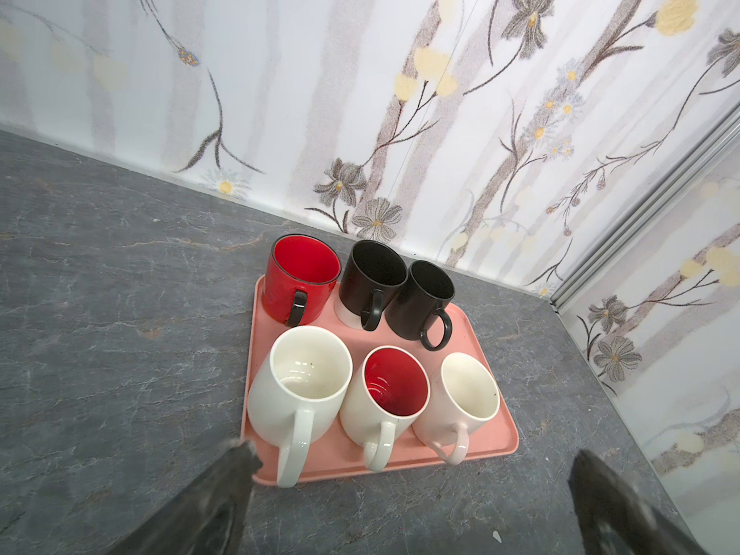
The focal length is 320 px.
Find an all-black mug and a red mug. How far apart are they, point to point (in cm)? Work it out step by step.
All-black mug: at (421, 301), depth ≈ 47.3 cm
Red mug: at (303, 262), depth ≈ 44.5 cm
Difference across the image ≈ 17.3 cm
Depth difference = 47.3 - 44.5 = 2.8 cm
Distance = sqrt(difference across the image^2 + depth difference^2) = sqrt(17.3^2 + 2.8^2) = 17.5 cm
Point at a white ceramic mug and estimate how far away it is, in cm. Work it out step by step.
Location: (291, 428)
Opposite edges: (253, 380), (331, 424)
Apparent size = sqrt((331 - 253)^2 + (424 - 380)^2) = 90 px
Real size ≈ 8.4 cm
Depth = focal length * real size / apparent size = 320 * 8.4 / 90 = 29.9 cm
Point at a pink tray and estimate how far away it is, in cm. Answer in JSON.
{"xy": [335, 456], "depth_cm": 34.9}
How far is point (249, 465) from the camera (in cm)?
9.3
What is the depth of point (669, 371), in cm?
68.9
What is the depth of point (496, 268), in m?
0.85
